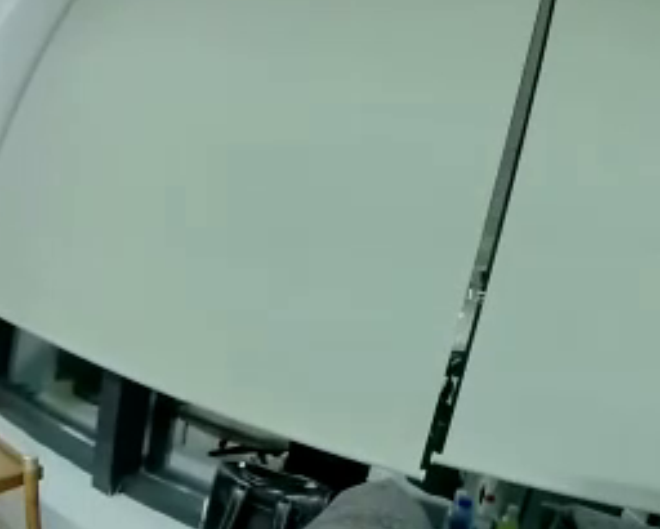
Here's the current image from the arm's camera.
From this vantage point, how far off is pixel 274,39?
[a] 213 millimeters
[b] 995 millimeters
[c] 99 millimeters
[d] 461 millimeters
[b]
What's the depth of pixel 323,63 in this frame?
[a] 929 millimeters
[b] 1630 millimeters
[a]
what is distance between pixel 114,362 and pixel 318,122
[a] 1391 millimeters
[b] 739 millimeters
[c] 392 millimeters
[b]
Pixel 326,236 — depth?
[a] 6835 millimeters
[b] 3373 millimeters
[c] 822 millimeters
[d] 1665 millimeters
[c]
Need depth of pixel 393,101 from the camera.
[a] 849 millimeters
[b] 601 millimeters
[a]
